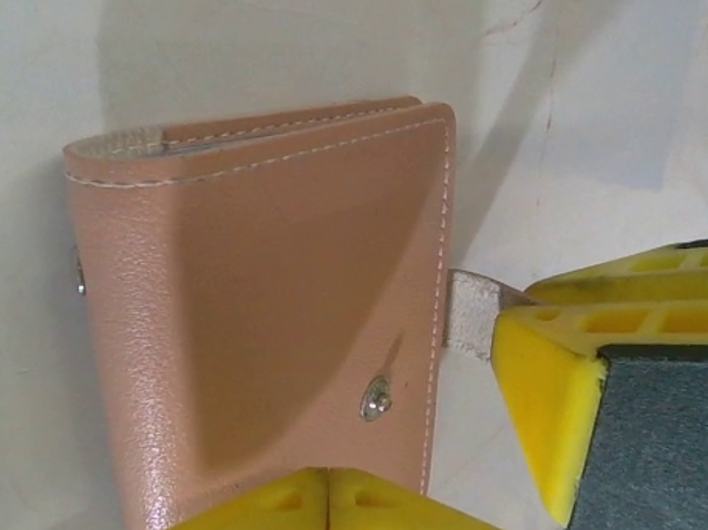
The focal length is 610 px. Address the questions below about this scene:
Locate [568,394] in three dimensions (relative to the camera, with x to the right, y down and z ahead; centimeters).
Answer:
(3.5, 2.1, 10.1)

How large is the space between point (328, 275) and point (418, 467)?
0.220ft

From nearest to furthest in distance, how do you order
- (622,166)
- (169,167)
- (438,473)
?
1. (169,167)
2. (438,473)
3. (622,166)

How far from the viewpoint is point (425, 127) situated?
0.110 m

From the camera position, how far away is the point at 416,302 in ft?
0.400

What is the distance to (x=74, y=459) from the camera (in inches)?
3.64

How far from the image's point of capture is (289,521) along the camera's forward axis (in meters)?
0.073

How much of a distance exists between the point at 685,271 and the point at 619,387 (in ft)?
0.138

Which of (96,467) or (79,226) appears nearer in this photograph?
(79,226)

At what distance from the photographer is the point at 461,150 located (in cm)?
14.9

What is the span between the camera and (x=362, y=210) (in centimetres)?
10.2

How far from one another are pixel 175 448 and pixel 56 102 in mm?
49

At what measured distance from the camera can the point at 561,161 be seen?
19.0 centimetres

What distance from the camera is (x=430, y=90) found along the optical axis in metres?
0.134

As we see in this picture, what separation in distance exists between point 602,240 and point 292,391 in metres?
0.171

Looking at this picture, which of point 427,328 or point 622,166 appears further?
point 622,166

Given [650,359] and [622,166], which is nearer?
[650,359]

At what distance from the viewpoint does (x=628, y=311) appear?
111 mm

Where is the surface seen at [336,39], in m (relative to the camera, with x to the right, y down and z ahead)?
(-0.003, -0.041, 0.110)

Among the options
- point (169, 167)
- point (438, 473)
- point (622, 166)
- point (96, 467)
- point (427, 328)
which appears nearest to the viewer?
point (169, 167)

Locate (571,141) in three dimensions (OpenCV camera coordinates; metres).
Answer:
(0.066, -0.038, 0.191)

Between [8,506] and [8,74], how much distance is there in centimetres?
6.2

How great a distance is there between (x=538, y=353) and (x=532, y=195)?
82 mm
